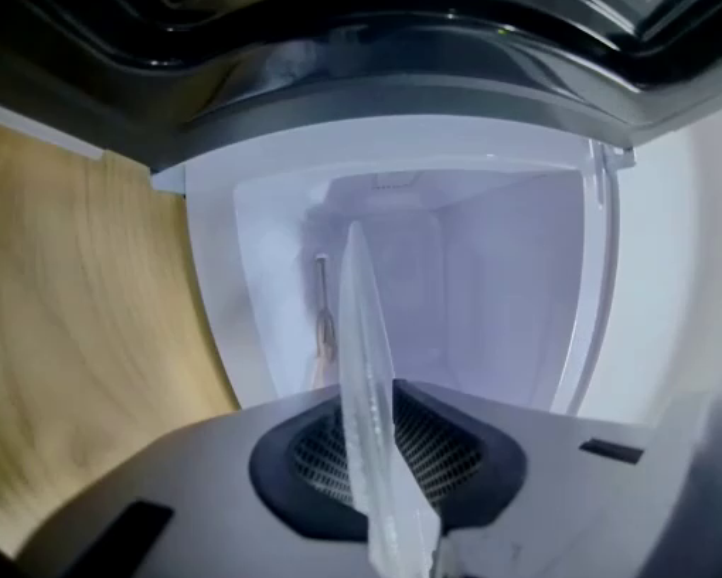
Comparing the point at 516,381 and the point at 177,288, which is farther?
the point at 516,381

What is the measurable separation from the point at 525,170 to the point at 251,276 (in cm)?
15.2

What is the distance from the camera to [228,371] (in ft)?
0.350

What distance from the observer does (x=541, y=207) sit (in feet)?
0.352

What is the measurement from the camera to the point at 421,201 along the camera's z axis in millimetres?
286

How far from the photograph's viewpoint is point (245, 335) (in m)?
0.101

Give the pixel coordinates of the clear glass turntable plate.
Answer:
[371, 407]

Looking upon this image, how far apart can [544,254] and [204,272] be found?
0.202 metres

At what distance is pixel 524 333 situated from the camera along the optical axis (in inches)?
5.68

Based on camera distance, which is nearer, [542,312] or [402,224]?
[542,312]

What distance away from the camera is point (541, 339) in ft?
0.401

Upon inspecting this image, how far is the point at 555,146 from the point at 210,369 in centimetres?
22.4

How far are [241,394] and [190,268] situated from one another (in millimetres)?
77

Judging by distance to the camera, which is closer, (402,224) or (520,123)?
(520,123)

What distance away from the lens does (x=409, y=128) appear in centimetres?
6.9

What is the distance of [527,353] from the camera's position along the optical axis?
0.458 feet

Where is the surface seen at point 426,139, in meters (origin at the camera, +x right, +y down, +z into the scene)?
(0.026, -0.060, 0.072)

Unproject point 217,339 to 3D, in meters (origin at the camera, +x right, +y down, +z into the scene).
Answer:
(-0.076, 0.027, 0.102)
